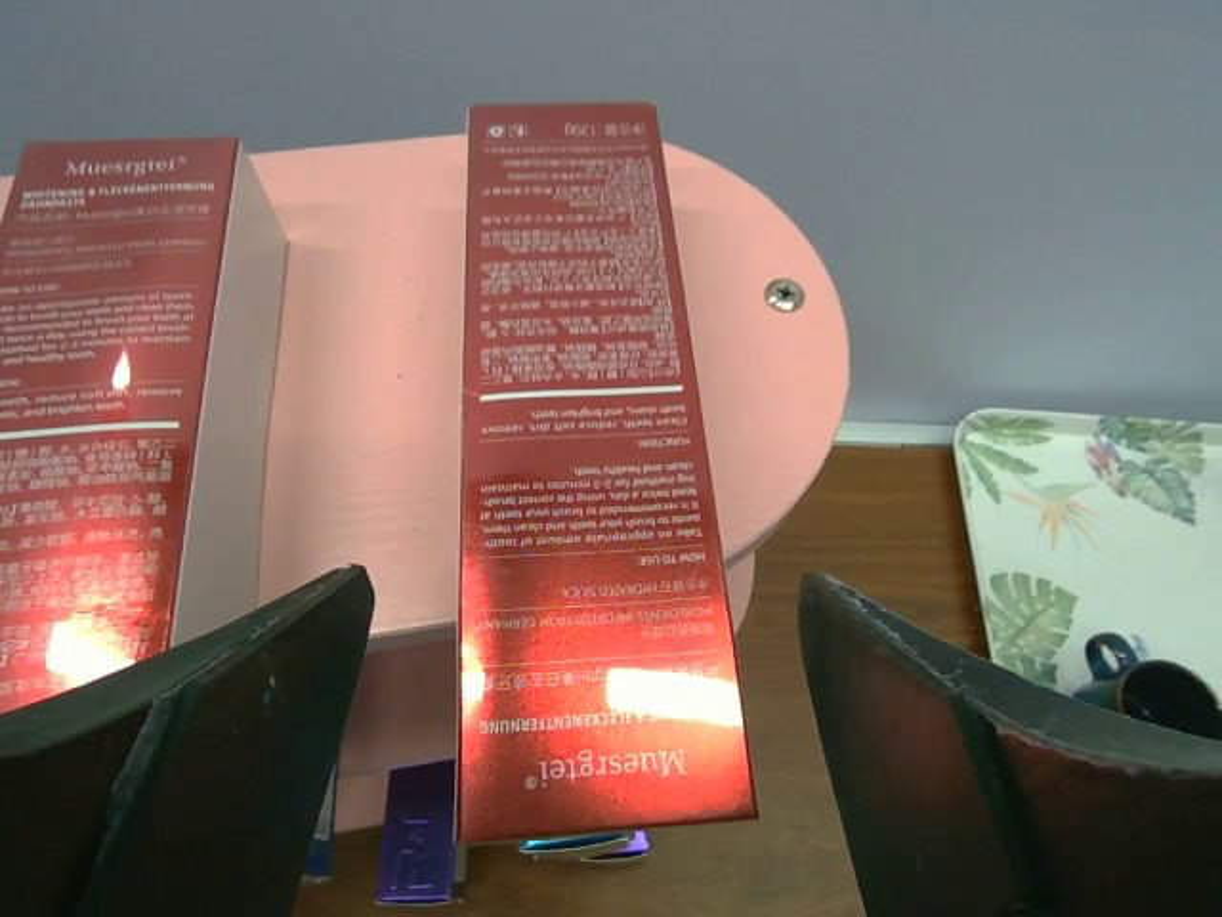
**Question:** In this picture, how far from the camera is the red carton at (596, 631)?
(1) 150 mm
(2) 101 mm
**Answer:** (1)

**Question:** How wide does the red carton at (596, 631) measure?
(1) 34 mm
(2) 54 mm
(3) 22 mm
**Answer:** (2)

